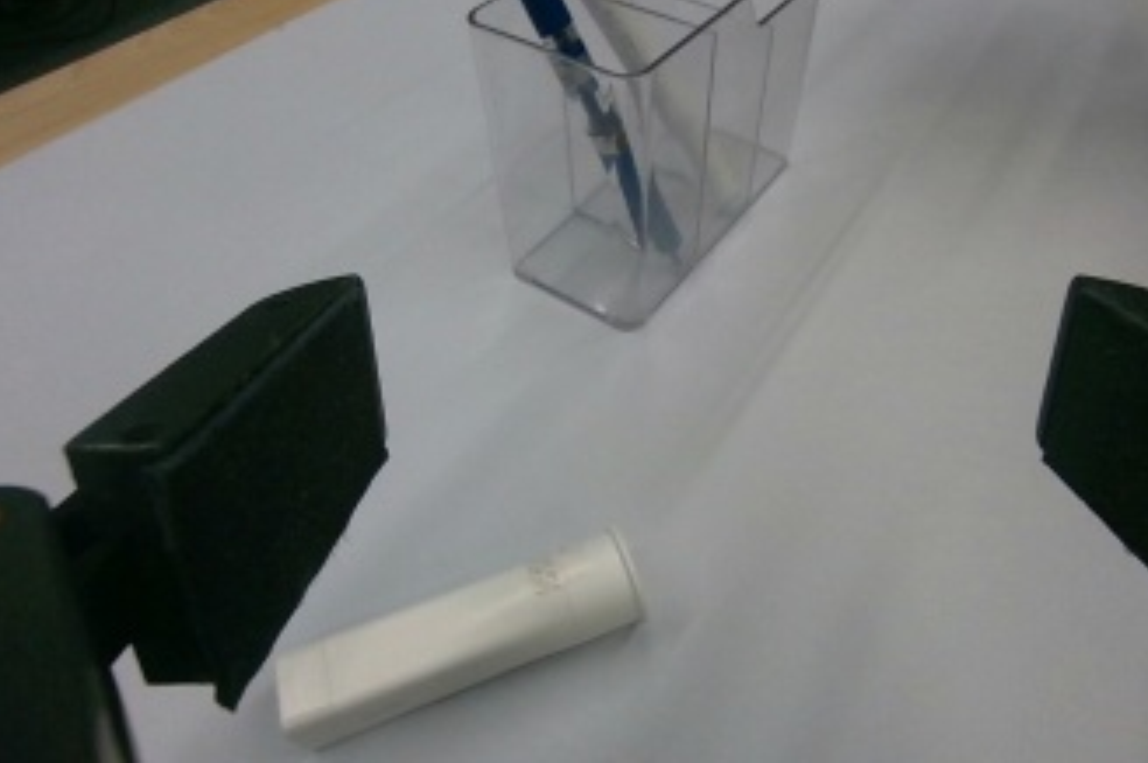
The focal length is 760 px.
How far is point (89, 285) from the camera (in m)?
0.29
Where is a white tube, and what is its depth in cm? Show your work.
Location: (463, 635)
Opposite edges: (278, 710), (634, 574)
Span in the image = √((634 - 278)² + (710 - 574)²) = 381 px
Actual span ≈ 8.8 cm
Distance = focal length × actual span / span in the image = 760 × 8.8 / 381 = 17.6 cm
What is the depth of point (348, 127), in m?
0.35
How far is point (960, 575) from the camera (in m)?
0.22
